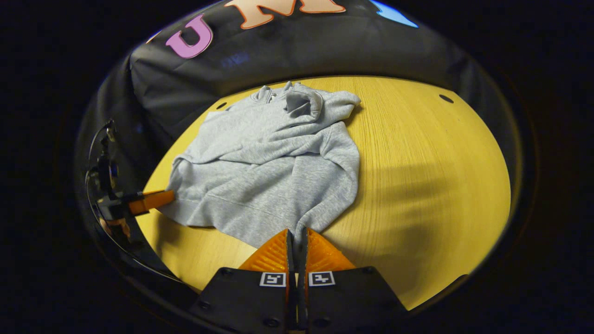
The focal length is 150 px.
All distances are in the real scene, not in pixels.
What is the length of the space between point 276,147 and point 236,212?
0.389ft

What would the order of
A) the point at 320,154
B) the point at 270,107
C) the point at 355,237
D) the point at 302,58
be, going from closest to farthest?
the point at 355,237 → the point at 320,154 → the point at 270,107 → the point at 302,58

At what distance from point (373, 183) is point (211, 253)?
252 millimetres

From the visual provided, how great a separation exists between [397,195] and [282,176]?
0.152 metres

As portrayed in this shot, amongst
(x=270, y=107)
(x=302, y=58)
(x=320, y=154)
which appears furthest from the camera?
(x=302, y=58)

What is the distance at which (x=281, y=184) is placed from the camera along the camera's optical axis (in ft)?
0.639

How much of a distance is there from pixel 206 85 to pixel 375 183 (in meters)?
0.793

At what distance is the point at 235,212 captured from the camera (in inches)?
7.14

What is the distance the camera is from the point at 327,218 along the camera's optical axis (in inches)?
5.89

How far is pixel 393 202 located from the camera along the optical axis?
0.483 feet

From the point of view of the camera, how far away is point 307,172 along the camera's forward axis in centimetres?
18.4

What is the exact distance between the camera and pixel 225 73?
0.436 metres

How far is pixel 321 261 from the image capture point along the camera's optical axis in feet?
0.282

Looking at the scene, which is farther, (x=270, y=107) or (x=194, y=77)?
(x=194, y=77)

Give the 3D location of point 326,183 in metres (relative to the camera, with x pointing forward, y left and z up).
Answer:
(0.174, -0.035, -0.016)

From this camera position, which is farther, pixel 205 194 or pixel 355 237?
pixel 205 194

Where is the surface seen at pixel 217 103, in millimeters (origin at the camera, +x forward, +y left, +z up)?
(579, 386, 374)

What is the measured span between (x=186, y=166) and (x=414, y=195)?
0.398 metres

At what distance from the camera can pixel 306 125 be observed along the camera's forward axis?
0.218 meters

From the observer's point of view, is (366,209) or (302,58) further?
(302,58)

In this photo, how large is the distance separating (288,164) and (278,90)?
344 mm

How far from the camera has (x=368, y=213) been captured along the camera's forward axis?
0.150m

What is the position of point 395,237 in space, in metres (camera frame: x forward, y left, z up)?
(0.122, -0.108, -0.083)
